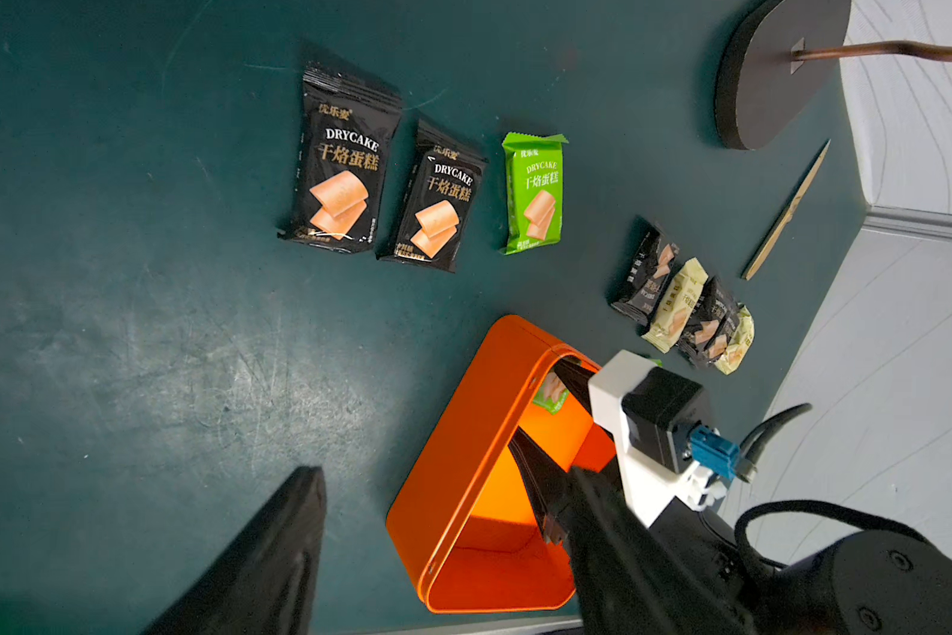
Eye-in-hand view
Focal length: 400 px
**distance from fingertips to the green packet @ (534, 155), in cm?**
21.1

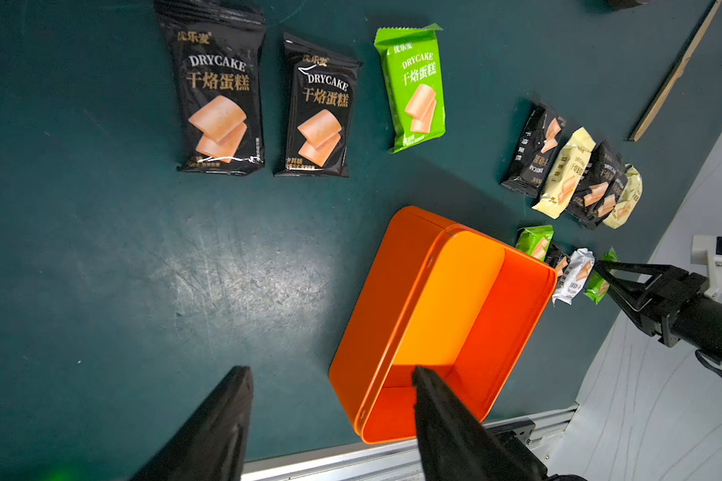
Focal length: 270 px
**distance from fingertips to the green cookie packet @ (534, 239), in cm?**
32.1

